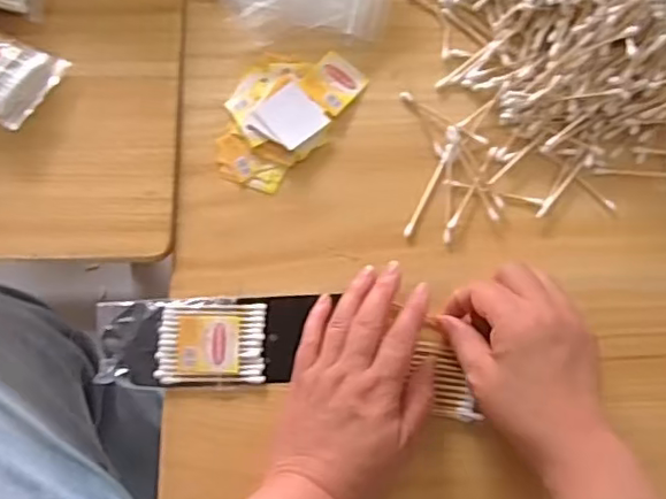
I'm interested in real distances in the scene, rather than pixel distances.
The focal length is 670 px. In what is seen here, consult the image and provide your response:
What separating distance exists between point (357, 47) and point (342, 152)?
0.274 ft

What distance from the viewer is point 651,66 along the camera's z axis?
489 millimetres

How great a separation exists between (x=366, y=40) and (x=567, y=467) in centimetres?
32.7

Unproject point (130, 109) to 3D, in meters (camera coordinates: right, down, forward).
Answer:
(-0.152, -0.105, 0.497)

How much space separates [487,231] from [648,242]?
0.121 meters

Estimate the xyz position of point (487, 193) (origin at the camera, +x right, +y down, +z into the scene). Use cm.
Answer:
(11.2, -4.1, 49.8)

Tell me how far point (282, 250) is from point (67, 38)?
241 mm

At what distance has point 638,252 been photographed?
1.680 ft

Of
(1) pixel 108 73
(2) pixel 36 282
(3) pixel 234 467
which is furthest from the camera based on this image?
(2) pixel 36 282

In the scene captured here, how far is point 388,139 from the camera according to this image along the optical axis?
0.508m

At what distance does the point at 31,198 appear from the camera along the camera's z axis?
0.483 metres

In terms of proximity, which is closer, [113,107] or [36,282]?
[113,107]

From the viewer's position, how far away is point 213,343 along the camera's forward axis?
1.532ft

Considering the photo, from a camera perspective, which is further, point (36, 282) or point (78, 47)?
point (36, 282)

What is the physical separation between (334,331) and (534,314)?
0.126 meters

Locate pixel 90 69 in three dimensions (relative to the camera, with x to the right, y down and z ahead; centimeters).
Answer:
(-18.3, -13.6, 49.8)

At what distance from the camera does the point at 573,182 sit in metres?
0.506

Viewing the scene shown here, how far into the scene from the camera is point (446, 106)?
1.685 feet

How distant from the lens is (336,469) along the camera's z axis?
40.4cm

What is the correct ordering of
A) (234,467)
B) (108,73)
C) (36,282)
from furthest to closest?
(36,282) → (108,73) → (234,467)

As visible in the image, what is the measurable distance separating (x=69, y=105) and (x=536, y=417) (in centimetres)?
38.4

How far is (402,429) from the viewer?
0.426m
